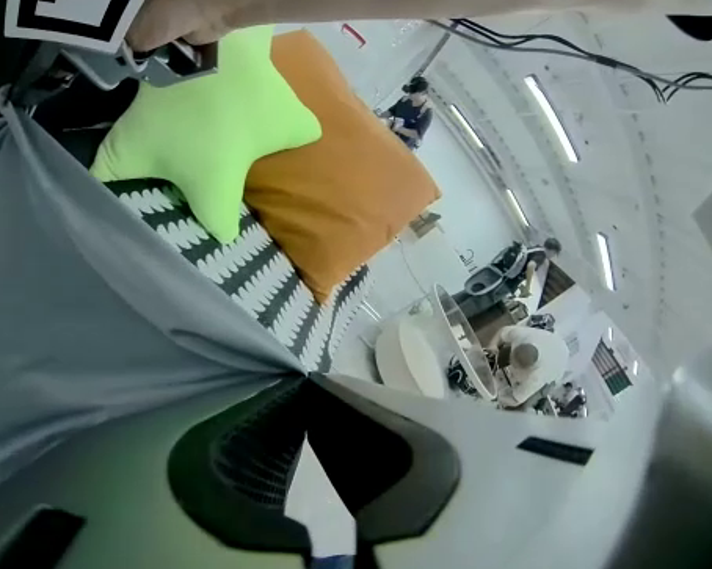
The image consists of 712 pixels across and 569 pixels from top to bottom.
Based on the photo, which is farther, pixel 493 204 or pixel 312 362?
pixel 493 204

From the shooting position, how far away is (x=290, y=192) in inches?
14.41

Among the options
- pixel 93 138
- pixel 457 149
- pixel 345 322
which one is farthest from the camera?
pixel 457 149

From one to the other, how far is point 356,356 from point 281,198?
961 mm

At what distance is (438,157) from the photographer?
4.687 meters

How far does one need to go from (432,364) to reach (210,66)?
1.478 meters

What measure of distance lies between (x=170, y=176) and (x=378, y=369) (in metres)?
1.159

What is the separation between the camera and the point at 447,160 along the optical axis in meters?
4.709

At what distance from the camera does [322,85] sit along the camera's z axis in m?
0.356

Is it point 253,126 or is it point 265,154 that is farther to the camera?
point 265,154

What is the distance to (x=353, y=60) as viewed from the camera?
2.150 ft

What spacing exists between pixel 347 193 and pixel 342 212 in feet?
0.114

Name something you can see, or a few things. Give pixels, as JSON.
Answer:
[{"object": "shorts", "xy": [36, 308]}]

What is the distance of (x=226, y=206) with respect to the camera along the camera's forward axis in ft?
0.915

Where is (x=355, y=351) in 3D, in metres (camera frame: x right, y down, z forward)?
(0.002, 0.339, 1.195)

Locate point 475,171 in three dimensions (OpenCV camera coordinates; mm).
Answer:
(2706, -2350, 4747)

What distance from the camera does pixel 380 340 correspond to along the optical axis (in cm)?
126.3

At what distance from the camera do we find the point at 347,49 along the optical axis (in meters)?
0.631
